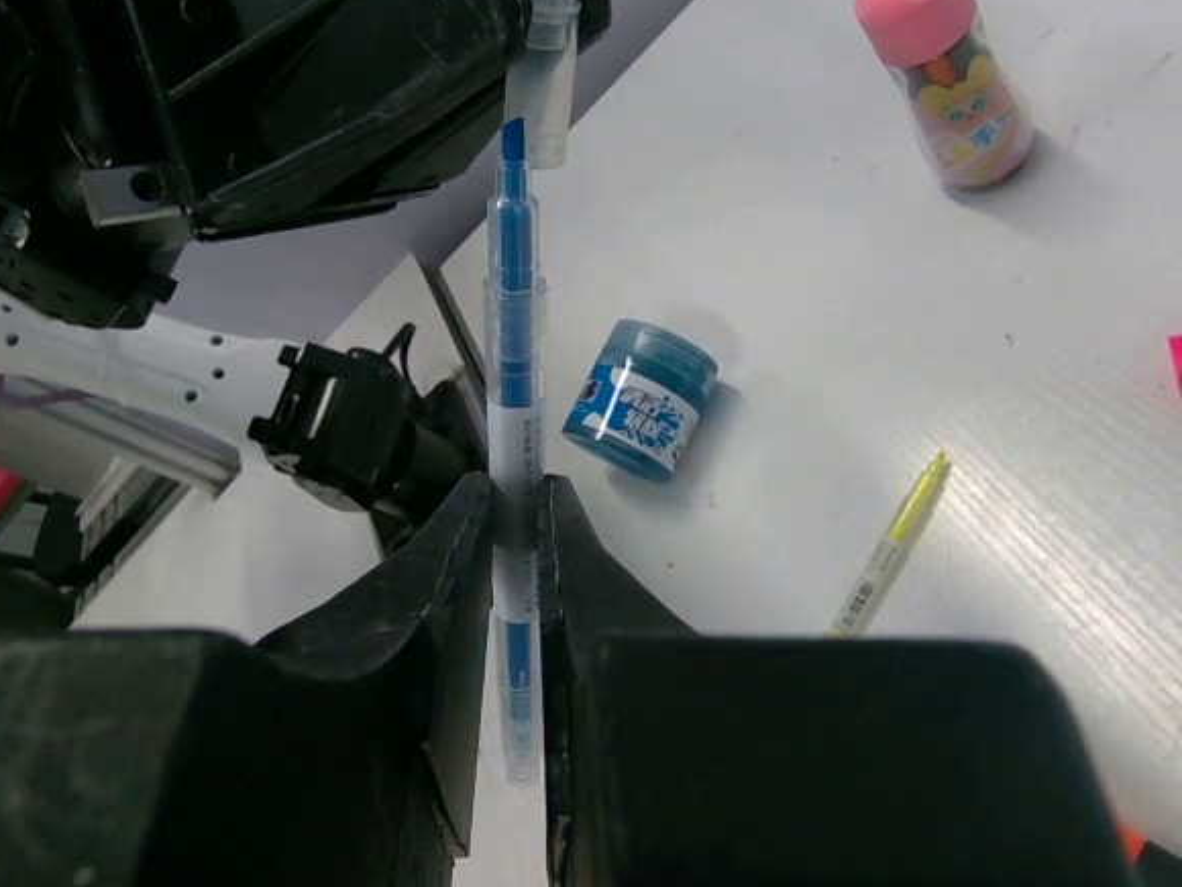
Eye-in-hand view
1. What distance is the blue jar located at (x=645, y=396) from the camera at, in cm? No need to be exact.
about 41 centimeters
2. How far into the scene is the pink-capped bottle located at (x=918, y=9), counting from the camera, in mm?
about 322 millimeters
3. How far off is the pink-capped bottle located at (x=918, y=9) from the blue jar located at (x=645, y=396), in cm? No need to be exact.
about 21 centimeters
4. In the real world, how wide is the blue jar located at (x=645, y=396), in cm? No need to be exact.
about 6 centimeters
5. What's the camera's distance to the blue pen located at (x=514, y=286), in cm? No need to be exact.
about 13 centimeters
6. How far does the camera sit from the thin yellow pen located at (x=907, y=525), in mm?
about 346 millimeters
